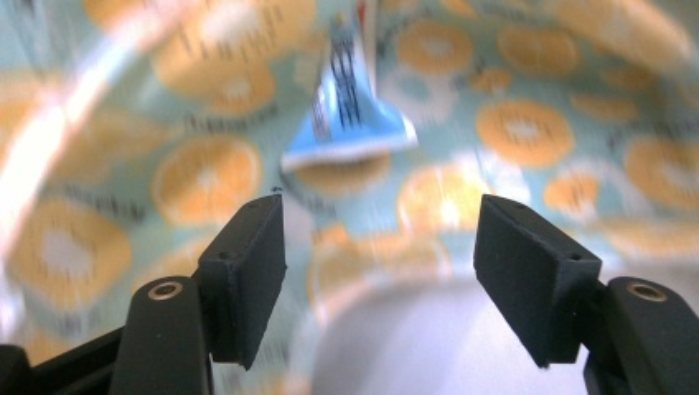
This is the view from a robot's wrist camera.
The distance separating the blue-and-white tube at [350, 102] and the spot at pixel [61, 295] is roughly 6 inches.
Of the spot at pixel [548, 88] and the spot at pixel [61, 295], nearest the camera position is the spot at pixel [61, 295].
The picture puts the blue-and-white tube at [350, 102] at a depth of 6 inches.
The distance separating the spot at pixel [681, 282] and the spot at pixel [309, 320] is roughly 6 inches.
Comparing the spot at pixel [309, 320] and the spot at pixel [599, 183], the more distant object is the spot at pixel [599, 183].
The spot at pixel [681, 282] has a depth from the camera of 6 inches.
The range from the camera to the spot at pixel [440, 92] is 8 inches.
